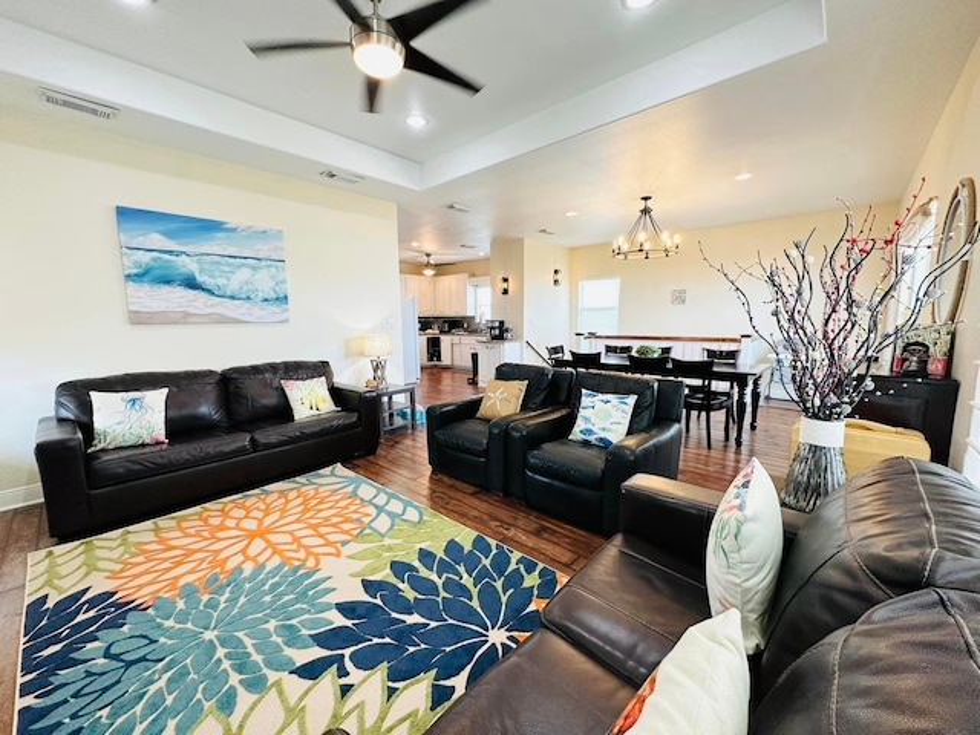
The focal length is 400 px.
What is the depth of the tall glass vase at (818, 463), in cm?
134.4
